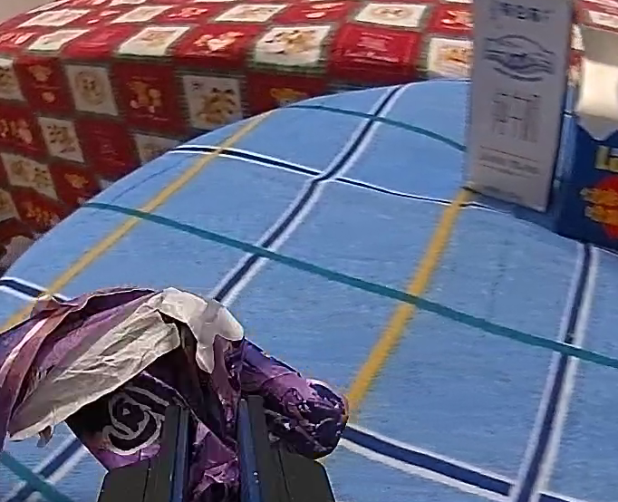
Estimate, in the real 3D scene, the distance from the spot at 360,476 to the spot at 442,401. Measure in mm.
47 millimeters
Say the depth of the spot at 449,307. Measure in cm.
25.5 centimeters
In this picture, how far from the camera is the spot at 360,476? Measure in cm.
19.3 centimeters
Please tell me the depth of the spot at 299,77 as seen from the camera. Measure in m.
0.601 meters
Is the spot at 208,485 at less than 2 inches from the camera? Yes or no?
no
